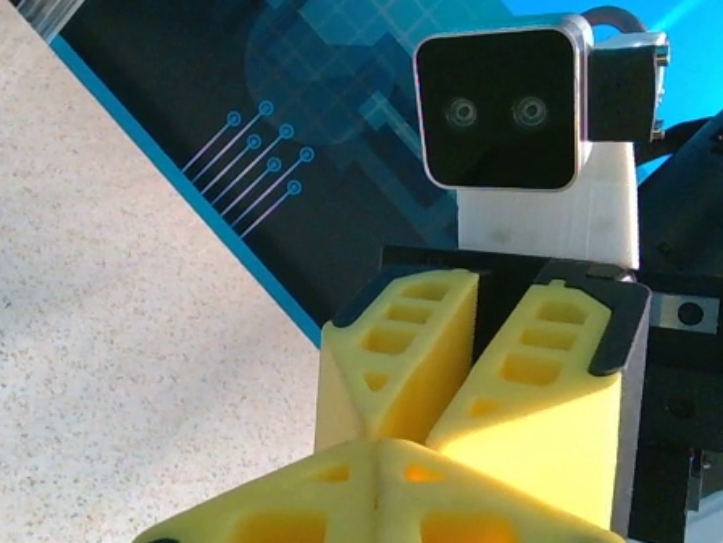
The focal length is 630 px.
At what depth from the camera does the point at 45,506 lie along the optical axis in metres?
0.36

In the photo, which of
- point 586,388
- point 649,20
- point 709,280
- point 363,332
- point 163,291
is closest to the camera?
point 586,388

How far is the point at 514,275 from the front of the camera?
0.541 feet

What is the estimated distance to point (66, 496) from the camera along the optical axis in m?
0.37

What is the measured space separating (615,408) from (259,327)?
580 millimetres

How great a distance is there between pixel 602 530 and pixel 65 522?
371mm

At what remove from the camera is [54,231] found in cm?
51.3

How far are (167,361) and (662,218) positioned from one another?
411 mm

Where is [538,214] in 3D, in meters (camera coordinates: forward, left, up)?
(0.172, -0.049, 0.016)

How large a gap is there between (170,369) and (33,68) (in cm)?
37.4

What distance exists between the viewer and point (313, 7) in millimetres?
703

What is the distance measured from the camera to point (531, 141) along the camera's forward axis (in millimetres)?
159

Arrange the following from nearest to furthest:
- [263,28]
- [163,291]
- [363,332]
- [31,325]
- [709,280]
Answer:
[363,332] < [709,280] < [31,325] < [163,291] < [263,28]

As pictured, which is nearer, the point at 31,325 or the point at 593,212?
the point at 593,212

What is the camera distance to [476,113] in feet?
0.53

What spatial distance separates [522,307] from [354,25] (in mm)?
633

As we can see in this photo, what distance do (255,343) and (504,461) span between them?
556 mm

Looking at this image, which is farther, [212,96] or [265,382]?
[212,96]

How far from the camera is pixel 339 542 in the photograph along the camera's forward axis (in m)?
0.07

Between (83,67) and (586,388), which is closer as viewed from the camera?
(586,388)

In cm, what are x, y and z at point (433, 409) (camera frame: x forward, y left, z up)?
(12.9, -1.5, -2.8)

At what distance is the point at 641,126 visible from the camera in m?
0.15

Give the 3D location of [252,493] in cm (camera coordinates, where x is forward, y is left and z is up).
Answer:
(7.5, 1.3, -2.6)
